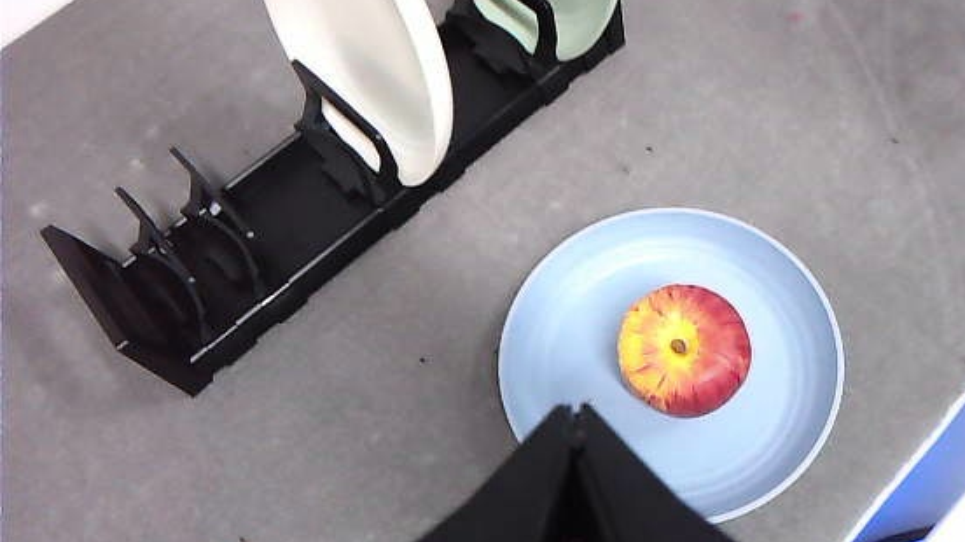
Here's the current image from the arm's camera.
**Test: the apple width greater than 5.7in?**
No

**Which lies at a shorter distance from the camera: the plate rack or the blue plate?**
The blue plate

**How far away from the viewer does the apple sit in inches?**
18.1in

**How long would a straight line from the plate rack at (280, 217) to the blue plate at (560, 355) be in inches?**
9.2in

